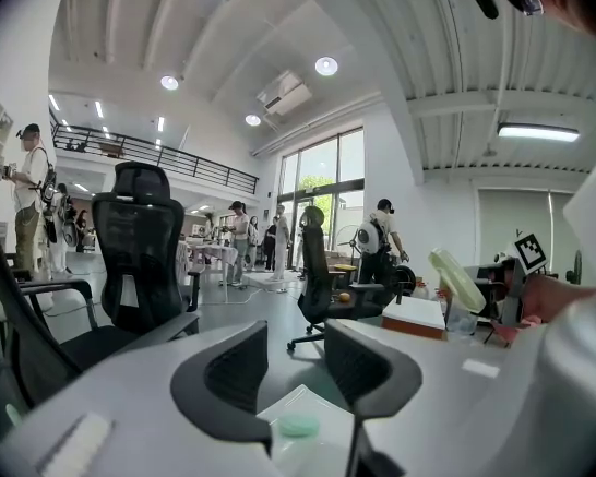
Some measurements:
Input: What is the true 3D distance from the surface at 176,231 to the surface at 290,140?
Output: 20 ft
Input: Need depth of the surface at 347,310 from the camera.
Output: 3 ft
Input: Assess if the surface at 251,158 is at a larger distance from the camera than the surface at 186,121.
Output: Yes
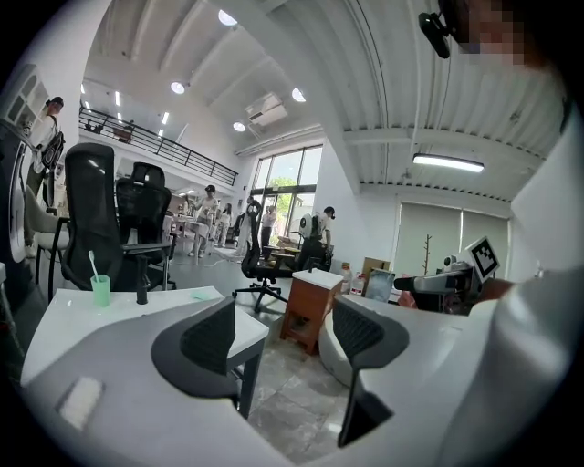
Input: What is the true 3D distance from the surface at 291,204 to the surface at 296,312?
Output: 14 ft
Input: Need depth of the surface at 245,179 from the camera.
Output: 21 ft
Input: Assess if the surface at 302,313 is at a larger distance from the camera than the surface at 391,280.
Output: No
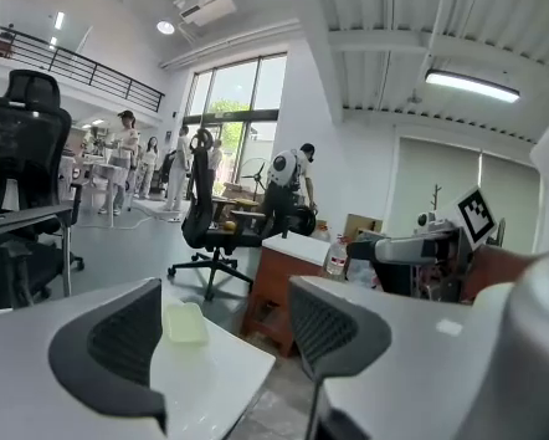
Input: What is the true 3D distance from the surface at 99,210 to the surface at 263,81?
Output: 16 ft
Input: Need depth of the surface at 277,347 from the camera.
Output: 4 ft
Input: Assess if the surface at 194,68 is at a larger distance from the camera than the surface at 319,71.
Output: Yes
